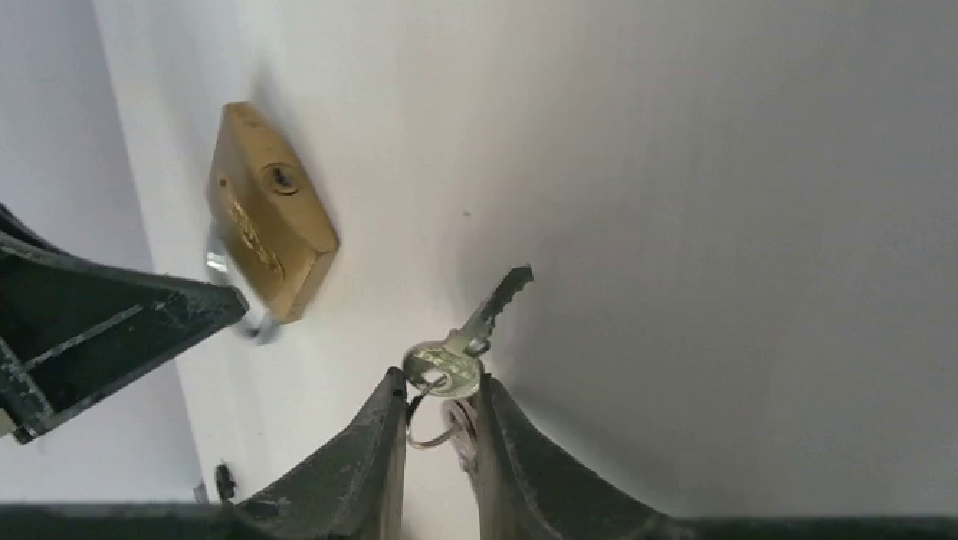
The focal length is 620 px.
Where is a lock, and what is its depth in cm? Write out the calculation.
Pixel: (272, 221)
Endpoints: (221, 121), (310, 298)
Size in the image = sqrt((310 - 221)^2 + (298 - 121)^2) = 198 px
Real size ≈ 7.2 cm
Depth = focal length * real size / size in the image = 620 * 7.2 / 198 = 22.5 cm
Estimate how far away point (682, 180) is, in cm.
9.4
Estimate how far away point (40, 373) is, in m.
0.23
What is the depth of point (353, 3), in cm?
15.8
